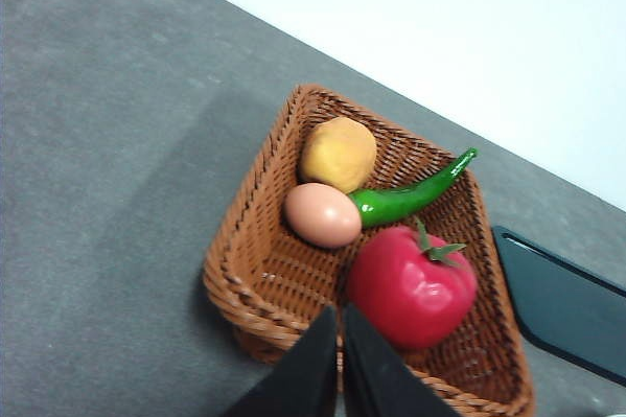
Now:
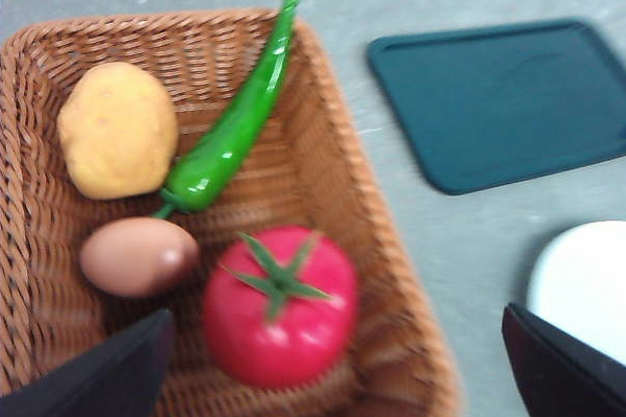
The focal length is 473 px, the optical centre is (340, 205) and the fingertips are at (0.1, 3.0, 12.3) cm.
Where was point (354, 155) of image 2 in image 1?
[489, 244]
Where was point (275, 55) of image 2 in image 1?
[449, 174]
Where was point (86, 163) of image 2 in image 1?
[326, 146]
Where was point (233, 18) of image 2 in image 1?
[428, 145]
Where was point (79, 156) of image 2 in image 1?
[325, 141]
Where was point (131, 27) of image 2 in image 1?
[369, 117]
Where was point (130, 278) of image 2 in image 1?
[313, 218]
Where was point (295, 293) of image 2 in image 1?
[441, 260]
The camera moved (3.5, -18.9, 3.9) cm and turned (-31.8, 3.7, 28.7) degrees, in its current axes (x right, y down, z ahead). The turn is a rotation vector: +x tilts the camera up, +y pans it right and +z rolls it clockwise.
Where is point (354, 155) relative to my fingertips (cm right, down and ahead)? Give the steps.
Match in image 1: (489, 244)
Lens distortion: small
Corrected for the turn = (489, 244) rotated by (31.8, -3.7, -28.7) degrees = (406, -109)
Parallax in y = -109 - 155 = -264 px
Pixels from centre = -109 - 205 = -314 px
Depth = (focal length * move down - pixels from centre * move ahead) / parallax = (473 * (-18.9) - (-314) * 3.9) / (-264) = (-8939.7 - (-1224.6)) / (-264) = -7715.1 / (-264) = 29.2 cm
Right of the camera = (x - centre x) * depth / focal length = (354 - 340) * 29.2 / 473 = 0.9 cm
Down from the camera = (y - centre y) * depth / focal length = (155 - 205) * 29.2 / 473 = -3.1 cm
From the fingertips = (right, down, depth) - fingertips = (0.9, -3.1, 29.2) - (0.1, 3.0, 12.3) = (0.8, -6.1, 16.9) cm
Is that point where the fingertips would close? no
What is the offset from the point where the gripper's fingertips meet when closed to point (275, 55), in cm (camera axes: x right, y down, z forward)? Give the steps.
Match in image 1: (449, 174)
Lens distortion: small
Corrected for the turn = (449, 174) rotated by (31.8, -3.7, -28.7) degrees = (330, -177)
Parallax in y = -177 - 55 = -232 px
Pixels from centre = -177 - 205 = -382 px
Depth = (focal length * move down - pixels from centre * move ahead) / parallax = (473 * (-18.9) - (-382) * 3.9) / (-232) = (-8939.7 - (-1489.8)) / (-232) = -7449.9 / (-232) = 32.1 cm
Right of the camera = (x - centre x) * depth / focal length = (275 - 340) * 32.1 / 473 = -4.4 cm
Down from the camera = (y - centre y) * depth / focal length = (55 - 205) * 32.1 / 473 = -10.2 cm
From the fingertips = (right, down, depth) - fingertips = (-4.4, -10.2, 32.1) - (0.1, 3.0, 12.3) = (-4.5, -13.2, 19.8) cm
Is that point where the fingertips would close? no
